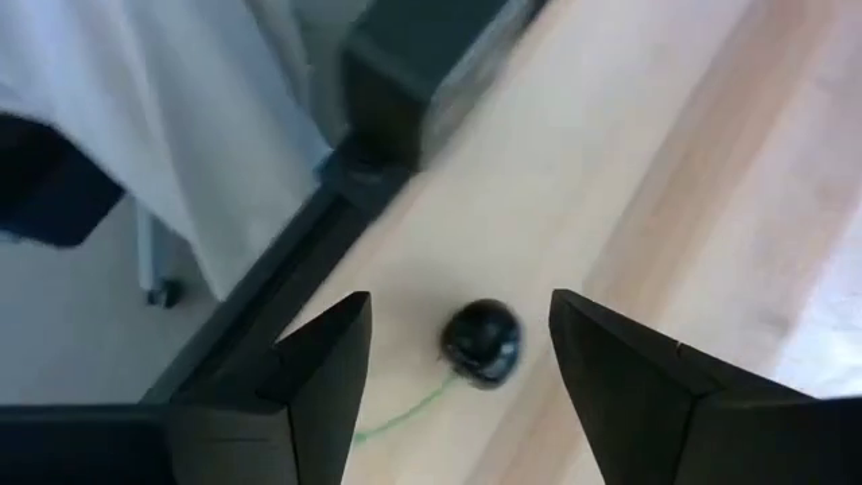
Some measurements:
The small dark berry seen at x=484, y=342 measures 2.5 cm across.
